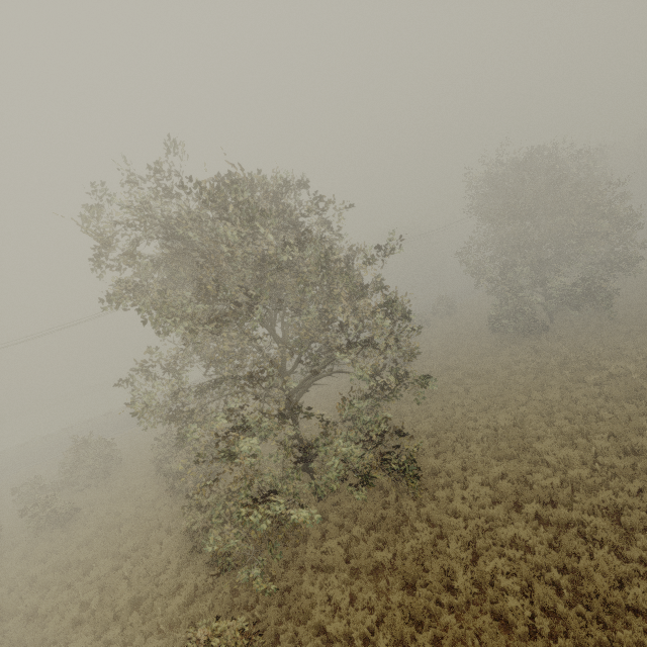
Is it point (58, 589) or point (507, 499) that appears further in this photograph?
point (58, 589)

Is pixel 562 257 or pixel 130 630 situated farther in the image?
pixel 562 257

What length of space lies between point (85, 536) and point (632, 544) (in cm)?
2220

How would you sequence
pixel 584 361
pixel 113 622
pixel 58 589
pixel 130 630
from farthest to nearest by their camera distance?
pixel 584 361 > pixel 58 589 > pixel 113 622 > pixel 130 630

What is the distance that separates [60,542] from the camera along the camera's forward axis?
16.3 meters

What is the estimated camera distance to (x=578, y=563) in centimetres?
912

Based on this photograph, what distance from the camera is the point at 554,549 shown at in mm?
9688

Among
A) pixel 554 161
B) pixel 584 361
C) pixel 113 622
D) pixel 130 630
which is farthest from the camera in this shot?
pixel 554 161

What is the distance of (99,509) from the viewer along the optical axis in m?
18.2

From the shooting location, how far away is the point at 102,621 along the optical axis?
440 inches

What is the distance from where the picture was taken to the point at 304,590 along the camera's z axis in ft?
33.8

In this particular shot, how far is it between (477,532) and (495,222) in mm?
24545

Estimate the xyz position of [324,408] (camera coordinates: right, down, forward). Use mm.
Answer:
(37, 6226, 23578)

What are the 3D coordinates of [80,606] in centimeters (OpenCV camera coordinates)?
(-940, 1092, 1251)

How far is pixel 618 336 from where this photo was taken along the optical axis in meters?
21.8

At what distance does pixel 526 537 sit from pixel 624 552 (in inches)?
90.3

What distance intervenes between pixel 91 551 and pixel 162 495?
3.71 meters

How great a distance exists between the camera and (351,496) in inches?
541

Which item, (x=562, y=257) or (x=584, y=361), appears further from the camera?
(x=562, y=257)

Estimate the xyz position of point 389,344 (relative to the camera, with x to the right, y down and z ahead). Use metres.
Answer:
(2.38, 0.74, 11.62)

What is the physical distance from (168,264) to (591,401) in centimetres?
1976

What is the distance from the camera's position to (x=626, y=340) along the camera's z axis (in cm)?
2144
